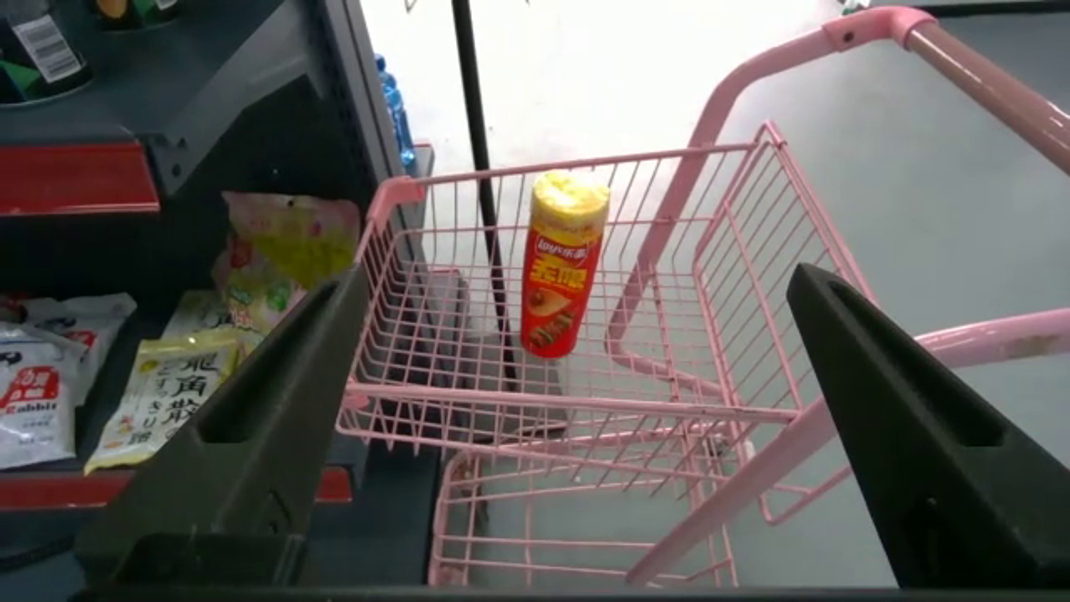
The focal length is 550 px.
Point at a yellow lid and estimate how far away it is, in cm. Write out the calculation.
Position in the image: (572, 201)
Edge pixels: (534, 192), (608, 200)
Size in pixels = √((608 − 534)² + (200 − 192)²) = 74 px
Physical size ≈ 6.3 cm
Distance = focal length × physical size / size in pixels = 550 × 6.3 / 74 = 46.8 cm
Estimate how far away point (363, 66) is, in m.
0.611
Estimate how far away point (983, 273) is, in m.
1.525
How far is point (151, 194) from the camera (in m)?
0.313
